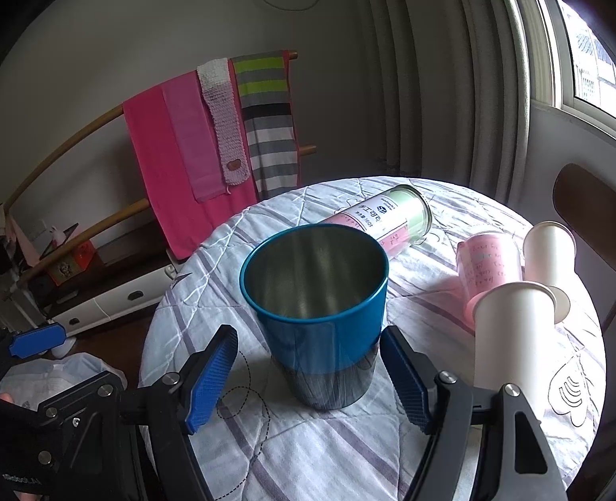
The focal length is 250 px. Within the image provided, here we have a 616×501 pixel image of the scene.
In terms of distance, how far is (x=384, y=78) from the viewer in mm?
903

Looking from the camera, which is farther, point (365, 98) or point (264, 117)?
point (365, 98)

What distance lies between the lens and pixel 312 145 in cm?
100.9

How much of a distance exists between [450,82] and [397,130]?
0.395m

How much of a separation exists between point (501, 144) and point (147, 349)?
0.958 m

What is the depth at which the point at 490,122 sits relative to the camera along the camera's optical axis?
1.737ft

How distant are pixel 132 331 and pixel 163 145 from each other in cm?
101.4

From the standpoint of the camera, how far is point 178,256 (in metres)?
1.021

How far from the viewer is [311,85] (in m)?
1.094

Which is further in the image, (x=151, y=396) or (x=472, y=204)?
(x=472, y=204)

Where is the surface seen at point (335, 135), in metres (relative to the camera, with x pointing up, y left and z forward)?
(0.643, -0.154, 1.268)

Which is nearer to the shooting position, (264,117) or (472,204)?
(472,204)

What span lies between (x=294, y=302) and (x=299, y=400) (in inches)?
3.07

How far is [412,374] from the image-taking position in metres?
0.075

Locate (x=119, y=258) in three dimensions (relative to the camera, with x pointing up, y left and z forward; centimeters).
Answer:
(-2.3, 98.3, 101.0)

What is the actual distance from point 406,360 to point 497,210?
1.184ft

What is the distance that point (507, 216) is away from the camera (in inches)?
11.32

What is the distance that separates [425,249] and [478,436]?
0.206 meters

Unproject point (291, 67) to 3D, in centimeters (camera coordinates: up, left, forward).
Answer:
(95.3, 8.4, 101.7)

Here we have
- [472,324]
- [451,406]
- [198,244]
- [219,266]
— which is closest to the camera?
[451,406]

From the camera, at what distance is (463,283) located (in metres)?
0.178

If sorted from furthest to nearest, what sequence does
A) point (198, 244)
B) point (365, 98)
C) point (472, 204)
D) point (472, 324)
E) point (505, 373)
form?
point (365, 98), point (198, 244), point (472, 204), point (472, 324), point (505, 373)

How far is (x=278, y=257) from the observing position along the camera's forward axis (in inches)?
5.03
